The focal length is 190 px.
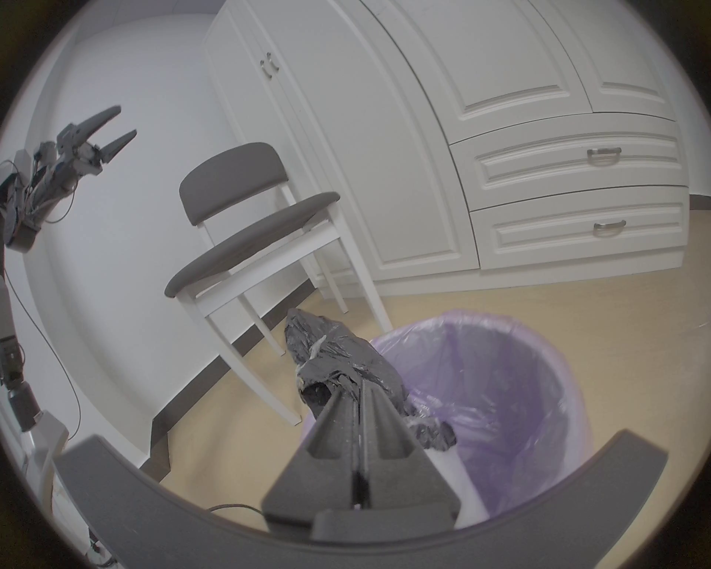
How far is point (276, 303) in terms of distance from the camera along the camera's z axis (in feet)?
3.506

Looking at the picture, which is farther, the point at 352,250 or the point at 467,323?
the point at 352,250

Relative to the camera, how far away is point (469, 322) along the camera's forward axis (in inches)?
7.42

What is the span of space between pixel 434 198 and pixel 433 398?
0.491 m

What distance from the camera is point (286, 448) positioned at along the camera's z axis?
14.15 inches

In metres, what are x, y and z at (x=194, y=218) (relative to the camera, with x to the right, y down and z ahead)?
(-0.548, -0.226, 0.516)

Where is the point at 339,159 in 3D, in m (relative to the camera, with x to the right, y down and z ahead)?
(-0.051, -0.409, 0.561)

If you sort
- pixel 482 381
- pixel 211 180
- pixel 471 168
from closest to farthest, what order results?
pixel 482 381
pixel 471 168
pixel 211 180

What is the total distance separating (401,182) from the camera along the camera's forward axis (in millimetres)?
512

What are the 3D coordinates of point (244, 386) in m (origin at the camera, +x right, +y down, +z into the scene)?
(-0.439, 0.405, 0.642)

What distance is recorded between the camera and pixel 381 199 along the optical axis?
1.885 feet

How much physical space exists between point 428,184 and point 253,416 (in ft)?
2.851

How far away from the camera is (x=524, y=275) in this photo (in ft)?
1.504

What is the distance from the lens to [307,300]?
1.173m

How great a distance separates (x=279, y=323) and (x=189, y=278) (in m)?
0.849

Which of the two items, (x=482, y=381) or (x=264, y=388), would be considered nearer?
(x=482, y=381)

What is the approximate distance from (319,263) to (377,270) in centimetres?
23.5

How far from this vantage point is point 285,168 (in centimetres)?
68.6

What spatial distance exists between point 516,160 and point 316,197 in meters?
0.475

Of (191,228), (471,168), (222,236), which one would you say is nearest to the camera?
(471,168)

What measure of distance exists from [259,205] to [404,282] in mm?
809

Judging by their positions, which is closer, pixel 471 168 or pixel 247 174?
pixel 471 168

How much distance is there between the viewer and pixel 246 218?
0.940 meters
